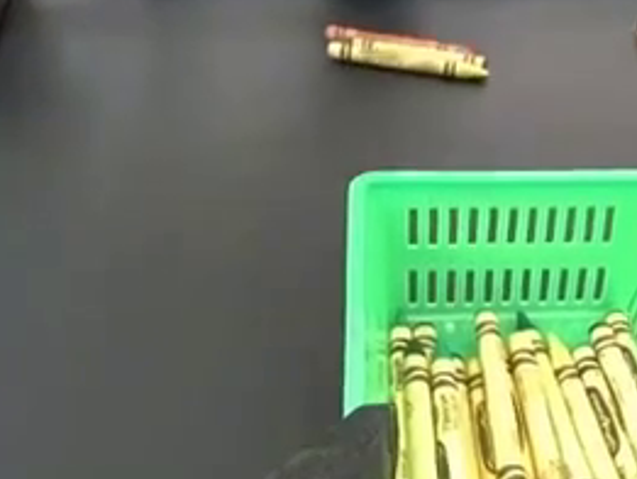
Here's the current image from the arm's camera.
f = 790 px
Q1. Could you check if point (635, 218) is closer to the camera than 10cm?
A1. no

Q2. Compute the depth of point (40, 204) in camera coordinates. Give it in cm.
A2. ~37.4cm

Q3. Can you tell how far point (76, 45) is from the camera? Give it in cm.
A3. ~49.7cm

